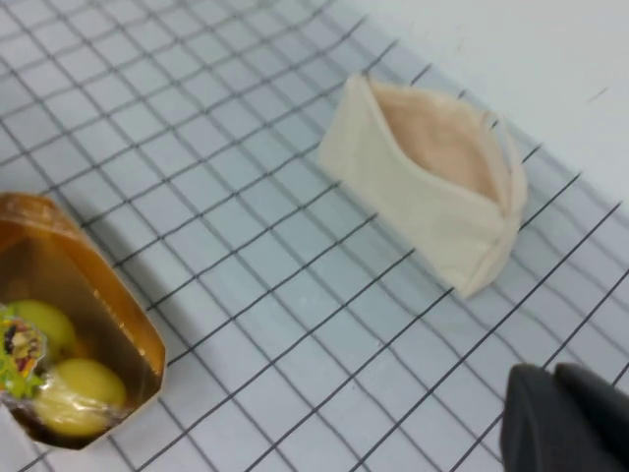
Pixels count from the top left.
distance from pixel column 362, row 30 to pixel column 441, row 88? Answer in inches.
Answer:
4.8
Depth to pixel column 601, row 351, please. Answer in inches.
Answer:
20.2
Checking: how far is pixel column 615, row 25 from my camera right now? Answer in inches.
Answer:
20.9
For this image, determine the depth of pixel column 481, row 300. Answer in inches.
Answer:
20.7
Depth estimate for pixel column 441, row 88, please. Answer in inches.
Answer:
26.7
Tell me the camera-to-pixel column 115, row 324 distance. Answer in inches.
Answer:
16.9
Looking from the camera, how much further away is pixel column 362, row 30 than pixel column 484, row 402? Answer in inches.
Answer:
9.4
